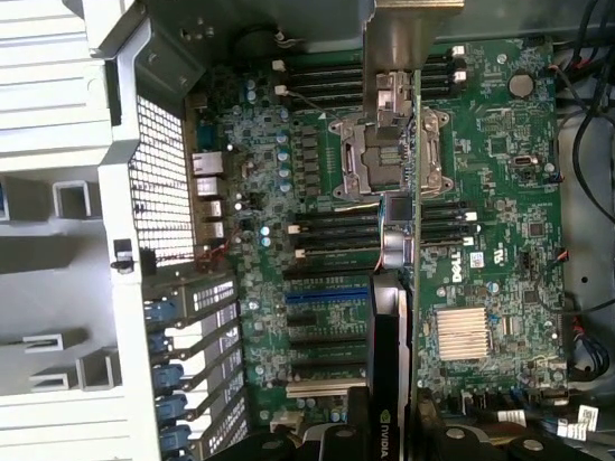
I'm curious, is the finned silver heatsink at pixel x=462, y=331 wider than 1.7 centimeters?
yes

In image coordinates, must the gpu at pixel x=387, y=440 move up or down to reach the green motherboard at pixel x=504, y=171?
up

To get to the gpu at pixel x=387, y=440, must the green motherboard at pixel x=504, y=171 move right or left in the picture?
left

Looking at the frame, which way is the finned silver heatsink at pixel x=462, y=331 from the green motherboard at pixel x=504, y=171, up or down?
down

